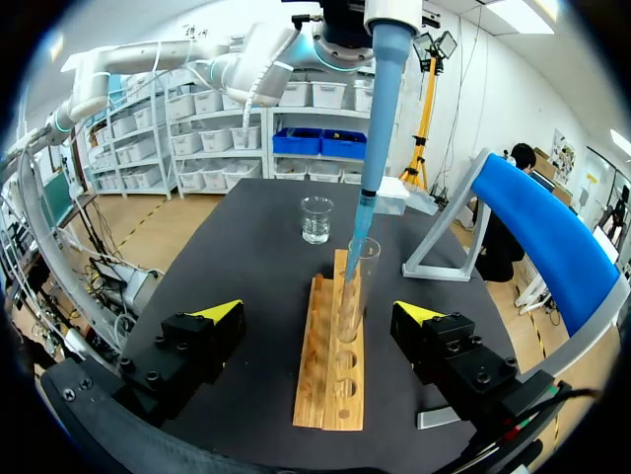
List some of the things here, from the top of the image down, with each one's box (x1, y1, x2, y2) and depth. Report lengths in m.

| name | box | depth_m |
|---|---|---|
| white storage bin | [312, 81, 346, 109] | 1.468 |
| white storage bin | [279, 82, 310, 107] | 1.502 |
| white storage bin | [194, 90, 223, 115] | 1.506 |
| white storage bin | [222, 93, 244, 111] | 1.553 |
| white storage bin | [166, 94, 195, 120] | 1.423 |
| white storage bin | [231, 126, 261, 149] | 1.739 |
| blue storage bin | [273, 128, 322, 155] | 1.661 |
| white plastic box | [199, 129, 233, 152] | 1.739 |
| blue storage bin | [321, 130, 367, 160] | 1.642 |
| white storage bin | [172, 132, 202, 156] | 1.714 |
| white storage bin | [275, 160, 308, 181] | 2.082 |
| white storage bin | [199, 160, 228, 191] | 1.930 |
| white storage bin | [224, 161, 261, 190] | 1.886 |
| white storage bin | [309, 163, 341, 183] | 2.006 |
| white storage bin | [134, 166, 162, 189] | 1.977 |
| glass beaker | [301, 197, 333, 244] | 0.415 |

